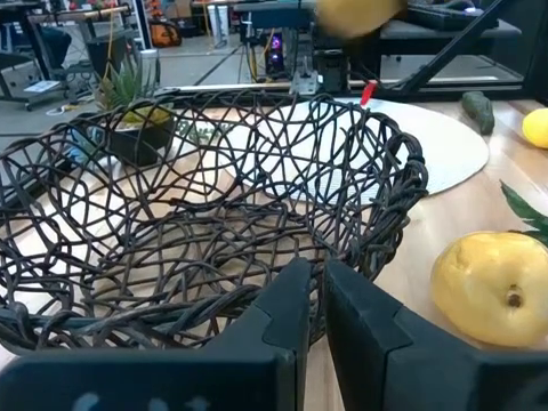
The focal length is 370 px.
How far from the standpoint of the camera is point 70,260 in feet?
0.953

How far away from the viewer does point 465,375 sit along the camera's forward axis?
0.118 ft

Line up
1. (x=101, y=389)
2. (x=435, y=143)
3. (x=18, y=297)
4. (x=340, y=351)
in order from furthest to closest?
(x=435, y=143)
(x=18, y=297)
(x=340, y=351)
(x=101, y=389)

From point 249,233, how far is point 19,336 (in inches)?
8.54

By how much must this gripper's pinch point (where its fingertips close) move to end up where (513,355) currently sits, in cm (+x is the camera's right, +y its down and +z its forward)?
(1.0, -0.6, -7.5)

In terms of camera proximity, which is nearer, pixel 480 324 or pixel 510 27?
pixel 480 324

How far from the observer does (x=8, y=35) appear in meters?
3.424

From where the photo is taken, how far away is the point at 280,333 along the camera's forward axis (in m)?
0.062

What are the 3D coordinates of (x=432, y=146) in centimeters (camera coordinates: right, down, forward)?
(20.0, -7.4, 46.3)

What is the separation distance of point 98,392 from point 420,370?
3.7 cm

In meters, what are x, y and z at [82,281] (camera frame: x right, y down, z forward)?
(-0.150, 0.060, 0.293)

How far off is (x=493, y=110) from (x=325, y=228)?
0.415 metres

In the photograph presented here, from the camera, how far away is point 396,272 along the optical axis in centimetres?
28.2

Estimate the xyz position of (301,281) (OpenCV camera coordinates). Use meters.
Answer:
(0.007, 0.018, 0.086)

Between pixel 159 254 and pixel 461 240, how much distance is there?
0.238 m

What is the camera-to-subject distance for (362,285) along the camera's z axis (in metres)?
0.084

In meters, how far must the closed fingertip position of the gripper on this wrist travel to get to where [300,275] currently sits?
0.020

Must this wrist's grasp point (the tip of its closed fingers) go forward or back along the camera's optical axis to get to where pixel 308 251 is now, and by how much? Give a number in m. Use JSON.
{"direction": "forward", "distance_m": 0.200}

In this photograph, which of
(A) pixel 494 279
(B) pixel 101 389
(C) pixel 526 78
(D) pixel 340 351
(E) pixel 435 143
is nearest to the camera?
(B) pixel 101 389

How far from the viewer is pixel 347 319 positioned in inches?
2.95

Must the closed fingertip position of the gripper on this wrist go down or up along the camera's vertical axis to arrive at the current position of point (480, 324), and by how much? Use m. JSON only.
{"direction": "down", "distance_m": 0.051}

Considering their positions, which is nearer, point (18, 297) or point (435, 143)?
point (18, 297)

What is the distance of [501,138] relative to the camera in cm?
47.5

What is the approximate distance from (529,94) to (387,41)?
0.857ft

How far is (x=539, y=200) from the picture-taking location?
34.6cm

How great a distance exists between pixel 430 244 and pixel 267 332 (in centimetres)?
27.7
